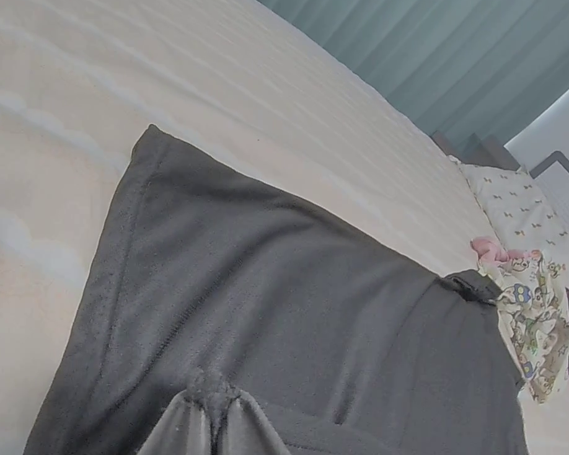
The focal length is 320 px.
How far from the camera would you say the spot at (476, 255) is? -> 68.4cm.
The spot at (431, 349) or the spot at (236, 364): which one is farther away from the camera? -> The spot at (431, 349).
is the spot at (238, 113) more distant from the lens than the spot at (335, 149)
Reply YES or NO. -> NO.
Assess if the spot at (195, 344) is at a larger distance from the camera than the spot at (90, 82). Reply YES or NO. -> NO.
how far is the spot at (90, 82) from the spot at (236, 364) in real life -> 22.1cm.
